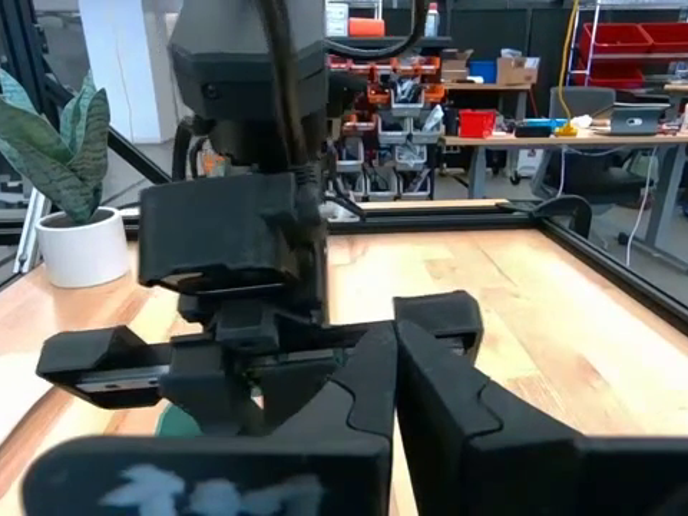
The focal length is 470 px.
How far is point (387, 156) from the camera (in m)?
2.25
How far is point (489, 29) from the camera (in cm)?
356.6
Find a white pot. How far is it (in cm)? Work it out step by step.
Location: (83, 250)
Endpoints: (80, 225), (88, 285)
Span in the image = sqrt((88 - 80)^2 + (285 - 225)^2) = 61 px
Actual span: about 7.0 cm
Distance from the camera = focal length * actual span / span in the image = 470 * 7.0 / 61 = 53.9 cm
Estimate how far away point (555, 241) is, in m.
0.65
